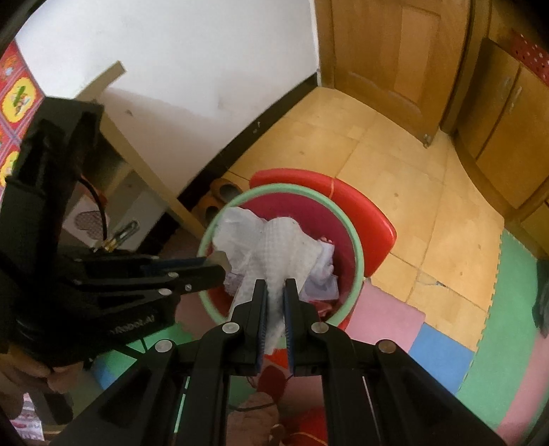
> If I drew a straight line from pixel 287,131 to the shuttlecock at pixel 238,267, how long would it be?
There isn't a shuttlecock in this view.
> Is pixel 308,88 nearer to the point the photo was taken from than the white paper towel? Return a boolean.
False
